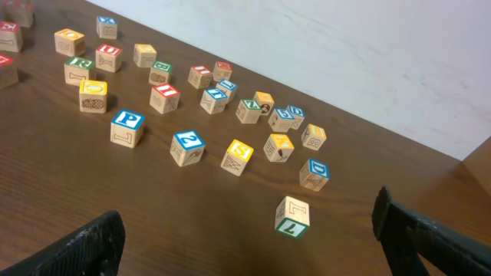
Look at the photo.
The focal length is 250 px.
| fingers to the yellow block seen at (x=239, y=149) forward along the tool axis | 21.5cm |
| required lateral move for the yellow-faced cube seen at (x=314, y=136) | Right |
| the pale-sided cube seen at (x=188, y=144) left/right of gripper | Left |
| gripper lateral delta to the yellow block seen at (x=239, y=149) | 0.6cm to the left |
